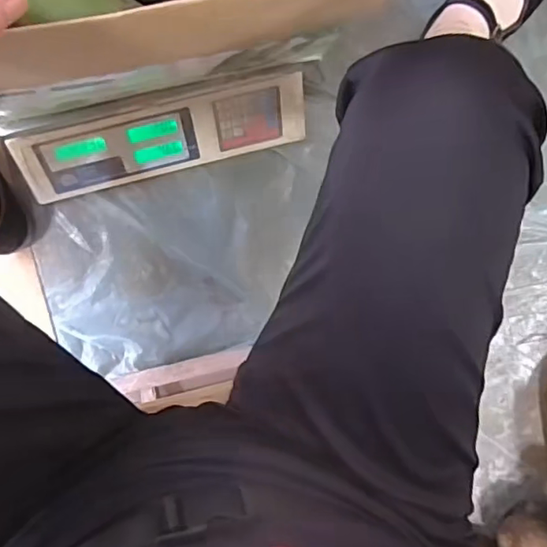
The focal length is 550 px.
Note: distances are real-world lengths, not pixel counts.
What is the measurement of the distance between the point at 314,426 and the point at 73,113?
41.1 cm

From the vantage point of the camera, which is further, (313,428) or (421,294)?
(313,428)

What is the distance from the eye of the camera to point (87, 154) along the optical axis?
2.018 feet

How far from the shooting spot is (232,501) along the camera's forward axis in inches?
12.79

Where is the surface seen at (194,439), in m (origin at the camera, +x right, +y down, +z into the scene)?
(-0.055, 0.109, 0.369)

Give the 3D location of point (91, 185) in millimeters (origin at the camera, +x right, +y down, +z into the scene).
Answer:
(-222, -107, 649)

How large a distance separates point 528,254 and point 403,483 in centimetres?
49.0

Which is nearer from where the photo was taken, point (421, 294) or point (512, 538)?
point (421, 294)

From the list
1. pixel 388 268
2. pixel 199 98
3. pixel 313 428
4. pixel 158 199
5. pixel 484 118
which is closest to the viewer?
pixel 484 118

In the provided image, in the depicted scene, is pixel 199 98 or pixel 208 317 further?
pixel 208 317

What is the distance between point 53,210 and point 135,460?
41.6 cm

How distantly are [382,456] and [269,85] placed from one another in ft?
1.367

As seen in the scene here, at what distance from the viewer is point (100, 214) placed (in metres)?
0.674

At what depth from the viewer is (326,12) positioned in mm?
351

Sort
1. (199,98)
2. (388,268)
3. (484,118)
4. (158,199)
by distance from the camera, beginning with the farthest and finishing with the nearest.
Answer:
1. (158,199)
2. (199,98)
3. (388,268)
4. (484,118)

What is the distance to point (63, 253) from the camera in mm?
675

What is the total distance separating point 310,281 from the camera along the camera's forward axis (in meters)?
0.367

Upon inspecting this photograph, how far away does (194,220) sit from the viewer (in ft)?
2.263

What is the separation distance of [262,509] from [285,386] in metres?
0.090

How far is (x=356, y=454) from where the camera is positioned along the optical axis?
1.179 ft

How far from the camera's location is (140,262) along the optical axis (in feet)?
2.266

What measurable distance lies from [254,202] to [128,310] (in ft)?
0.691

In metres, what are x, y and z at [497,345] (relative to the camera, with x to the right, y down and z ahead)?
(0.298, 0.095, 0.771)
